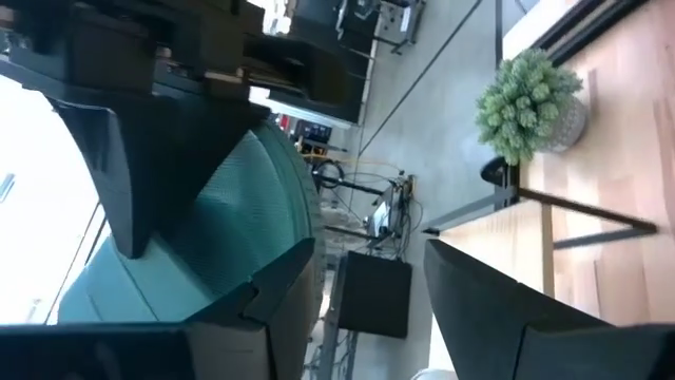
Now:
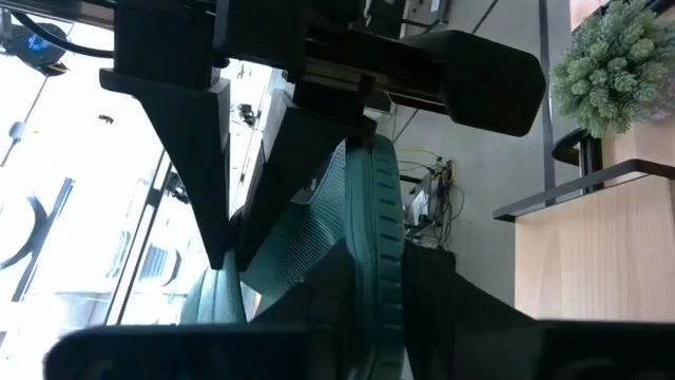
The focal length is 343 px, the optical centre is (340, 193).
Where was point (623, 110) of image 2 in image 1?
[528, 142]
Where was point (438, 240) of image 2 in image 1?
[396, 251]
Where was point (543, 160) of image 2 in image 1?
hidden
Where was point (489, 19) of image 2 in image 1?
[451, 45]
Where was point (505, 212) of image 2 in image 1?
[431, 226]
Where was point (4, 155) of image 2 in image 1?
out of view
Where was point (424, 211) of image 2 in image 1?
[385, 223]
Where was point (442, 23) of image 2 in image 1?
[410, 43]
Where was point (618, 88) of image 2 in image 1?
[522, 123]
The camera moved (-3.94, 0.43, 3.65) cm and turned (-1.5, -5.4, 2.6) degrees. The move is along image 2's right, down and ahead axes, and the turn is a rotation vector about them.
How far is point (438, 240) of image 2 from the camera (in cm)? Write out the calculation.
In image 1: (396, 251)
Lens distortion: small
With the camera's turn undone = (396, 251) rotated by (1.5, 5.4, -2.6) degrees = (432, 240)
Parallax in x = 432 - 438 = -6 px, too small to triangulate
Depth by eye: about 307.3 cm
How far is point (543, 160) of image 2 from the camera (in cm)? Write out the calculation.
In image 1: hidden, so can't triangulate
Depth by eye: about 192.7 cm
